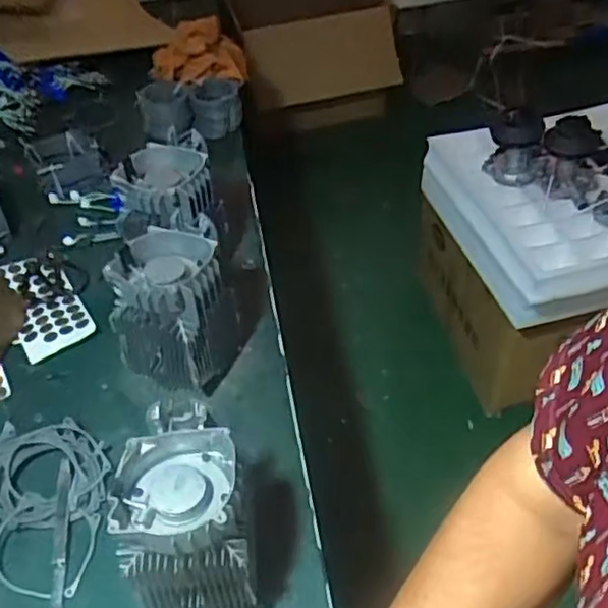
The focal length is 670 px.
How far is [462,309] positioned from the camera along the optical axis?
1.897m

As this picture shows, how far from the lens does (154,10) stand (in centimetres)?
178.7

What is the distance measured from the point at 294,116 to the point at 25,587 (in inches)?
83.23

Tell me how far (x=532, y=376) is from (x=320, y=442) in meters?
0.587

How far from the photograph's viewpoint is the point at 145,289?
0.819m

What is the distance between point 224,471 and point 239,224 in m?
0.717

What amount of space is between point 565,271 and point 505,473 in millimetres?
973

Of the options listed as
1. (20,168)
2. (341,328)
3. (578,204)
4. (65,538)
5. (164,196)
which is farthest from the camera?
(341,328)

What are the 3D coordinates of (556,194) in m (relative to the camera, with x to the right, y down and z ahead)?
(0.538, -0.231, 1.424)

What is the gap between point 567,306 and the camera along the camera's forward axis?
135.1cm

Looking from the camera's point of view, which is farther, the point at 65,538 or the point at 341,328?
the point at 341,328

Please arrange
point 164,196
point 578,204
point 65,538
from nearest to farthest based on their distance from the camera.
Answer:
point 65,538, point 164,196, point 578,204

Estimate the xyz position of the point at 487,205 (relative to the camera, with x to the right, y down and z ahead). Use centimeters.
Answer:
(38.4, -20.3, 140.1)

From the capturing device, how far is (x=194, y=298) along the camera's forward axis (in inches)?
32.59

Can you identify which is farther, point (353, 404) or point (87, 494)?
point (353, 404)

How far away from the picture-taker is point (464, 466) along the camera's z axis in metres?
1.678

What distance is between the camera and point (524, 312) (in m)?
1.367

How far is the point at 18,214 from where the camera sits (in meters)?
1.185

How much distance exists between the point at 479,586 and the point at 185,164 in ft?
2.515

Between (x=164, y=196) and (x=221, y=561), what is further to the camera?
(x=164, y=196)

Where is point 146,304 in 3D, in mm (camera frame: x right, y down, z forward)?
(-190, 2, 820)

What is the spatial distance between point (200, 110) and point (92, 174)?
279 mm

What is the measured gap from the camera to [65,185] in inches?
48.38
